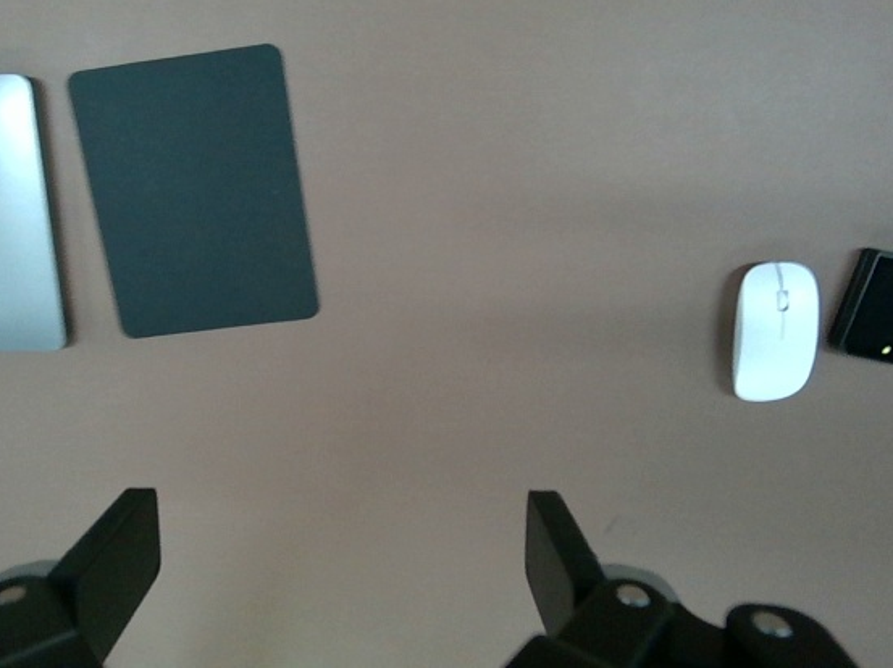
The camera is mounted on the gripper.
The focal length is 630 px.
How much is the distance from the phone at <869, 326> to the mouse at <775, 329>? 80mm
